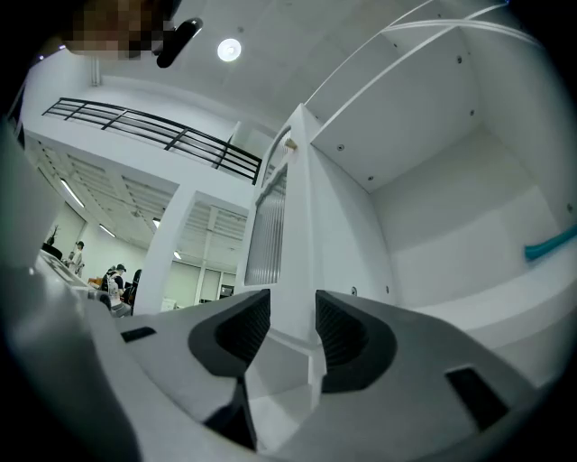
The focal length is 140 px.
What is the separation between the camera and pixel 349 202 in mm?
239

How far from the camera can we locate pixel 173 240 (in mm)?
1122

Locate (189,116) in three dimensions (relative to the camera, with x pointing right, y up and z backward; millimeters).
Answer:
(-2237, 2500, -2107)

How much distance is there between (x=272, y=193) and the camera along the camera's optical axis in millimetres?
333

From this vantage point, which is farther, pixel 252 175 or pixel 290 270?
pixel 252 175

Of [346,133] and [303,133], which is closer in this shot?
[346,133]

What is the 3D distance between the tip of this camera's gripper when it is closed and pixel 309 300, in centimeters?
3.6

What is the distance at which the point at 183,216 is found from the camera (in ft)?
4.11

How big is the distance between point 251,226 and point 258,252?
11.4 cm

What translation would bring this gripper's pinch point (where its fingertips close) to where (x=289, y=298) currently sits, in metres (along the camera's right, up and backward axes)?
(0.007, -0.023, -0.033)

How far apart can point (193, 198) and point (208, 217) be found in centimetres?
72.8

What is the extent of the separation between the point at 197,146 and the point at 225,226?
5.015 ft

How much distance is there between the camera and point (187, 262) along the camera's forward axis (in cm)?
467.0

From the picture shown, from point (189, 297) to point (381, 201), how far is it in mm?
6648

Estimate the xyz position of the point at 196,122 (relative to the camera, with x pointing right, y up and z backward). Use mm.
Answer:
(-2050, 2349, -2195)

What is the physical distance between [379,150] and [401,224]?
17.3 centimetres

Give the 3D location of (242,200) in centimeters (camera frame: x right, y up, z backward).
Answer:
(-64.7, 37.8, -176.3)

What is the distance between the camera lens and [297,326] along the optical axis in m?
0.12

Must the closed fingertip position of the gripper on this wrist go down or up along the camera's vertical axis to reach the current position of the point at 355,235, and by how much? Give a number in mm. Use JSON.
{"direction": "up", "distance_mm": 43}

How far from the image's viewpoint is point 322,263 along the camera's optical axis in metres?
0.14

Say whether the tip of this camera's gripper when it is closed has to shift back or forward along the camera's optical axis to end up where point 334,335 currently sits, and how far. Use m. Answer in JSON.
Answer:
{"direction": "back", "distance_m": 0.021}

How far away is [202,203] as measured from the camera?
1771mm

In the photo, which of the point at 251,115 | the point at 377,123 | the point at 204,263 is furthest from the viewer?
the point at 204,263

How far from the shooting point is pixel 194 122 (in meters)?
2.15

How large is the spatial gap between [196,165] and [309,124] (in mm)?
1849

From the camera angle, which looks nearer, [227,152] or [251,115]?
[227,152]

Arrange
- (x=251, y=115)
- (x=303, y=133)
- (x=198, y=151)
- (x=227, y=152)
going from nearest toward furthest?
(x=303, y=133)
(x=198, y=151)
(x=227, y=152)
(x=251, y=115)
